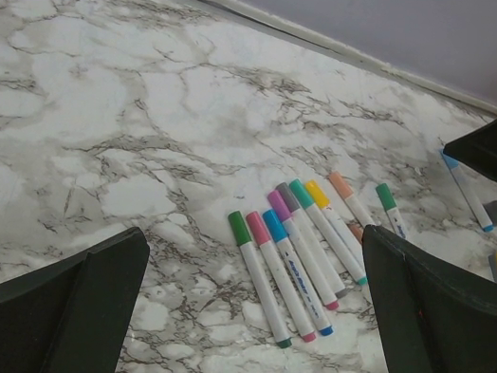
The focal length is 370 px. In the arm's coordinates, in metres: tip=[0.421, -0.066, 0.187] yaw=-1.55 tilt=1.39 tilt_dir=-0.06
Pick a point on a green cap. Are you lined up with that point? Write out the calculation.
Green cap: pixel (235, 218)
Where the gripper would land if it went straight down: (174, 309)
Error right in the image: about 0.043 m
Error up in the image: about 0.079 m
Image right, in the arm's axes = (cos(yaw), sin(yaw)) = (cos(-1.55), sin(-1.55)) = (0.021, -1.000)
Image up, in the arm's axes = (-sin(yaw), cos(yaw)) = (1.000, 0.021)
Move = error right * image right + error up * image up = 0.043 * (0.021, -1.000) + 0.079 * (1.000, 0.021) = (0.080, -0.041) m
Goal = tip + move = (0.421, -0.066) + (0.080, -0.041) = (0.501, -0.107) m
Length of the move = sqrt(0.080^2 + (-0.041)^2) = 0.090 m
Lined up (within 0.02 m)? 0.090 >= 0.02, so no
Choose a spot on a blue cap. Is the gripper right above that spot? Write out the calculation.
Blue cap: pixel (271, 220)
Where the gripper would land if it went straight down: (174, 309)
Error right in the image: about 0.078 m
Error up in the image: about 0.083 m
Image right, in the arm's axes = (cos(yaw), sin(yaw)) = (cos(-1.55), sin(-1.55)) = (0.021, -1.000)
Image up, in the arm's axes = (-sin(yaw), cos(yaw)) = (1.000, 0.021)
Move = error right * image right + error up * image up = 0.078 * (0.021, -1.000) + 0.083 * (1.000, 0.021) = (0.085, -0.076) m
Goal = tip + move = (0.421, -0.066) + (0.085, -0.076) = (0.506, -0.142) m
Length of the move = sqrt(0.085^2 + (-0.076)^2) = 0.114 m
Lined up (within 0.02 m)? 0.114 >= 0.02, so no
